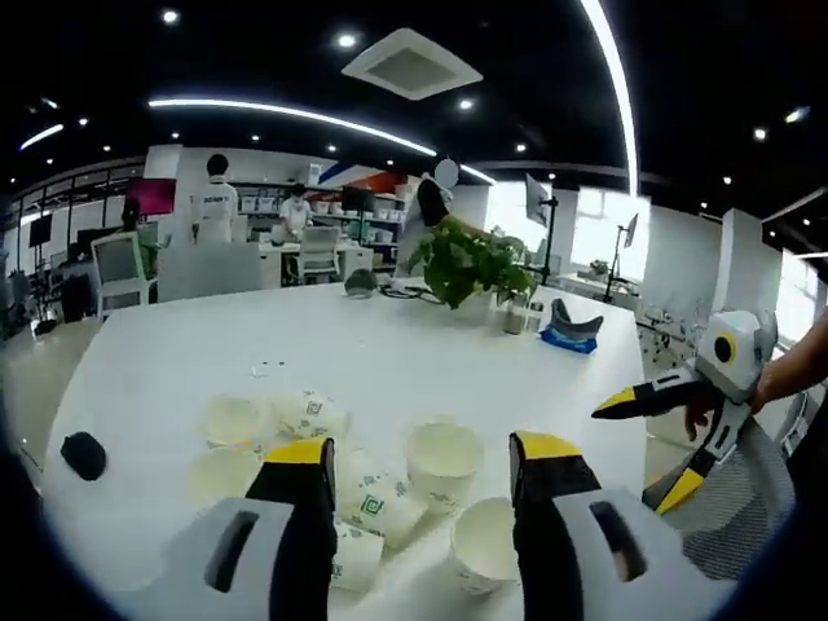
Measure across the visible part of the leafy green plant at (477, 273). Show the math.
True size ≈ 30.4 cm
Opposite edges: (437, 229), (502, 301)
Size in pixels = √((502 − 437)² + (301 − 229)²) = 97 px
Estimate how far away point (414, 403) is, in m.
0.407
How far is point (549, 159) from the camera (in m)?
4.312
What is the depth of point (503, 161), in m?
4.898
